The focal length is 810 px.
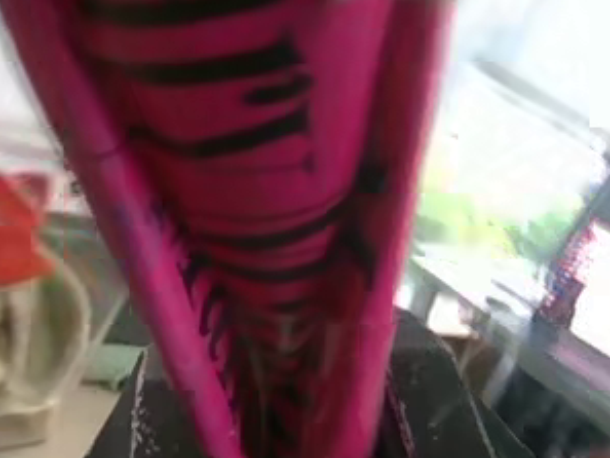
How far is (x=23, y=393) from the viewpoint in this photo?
1.358 feet

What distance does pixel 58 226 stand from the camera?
1.220ft

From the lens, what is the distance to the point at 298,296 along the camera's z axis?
5.8 centimetres

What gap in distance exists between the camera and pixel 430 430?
0.065m

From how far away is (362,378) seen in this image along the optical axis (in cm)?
6.0

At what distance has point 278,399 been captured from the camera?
0.203ft

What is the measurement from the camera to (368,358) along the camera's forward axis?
0.059 meters

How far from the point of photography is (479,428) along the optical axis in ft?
0.217

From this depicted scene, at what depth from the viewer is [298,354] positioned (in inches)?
2.36
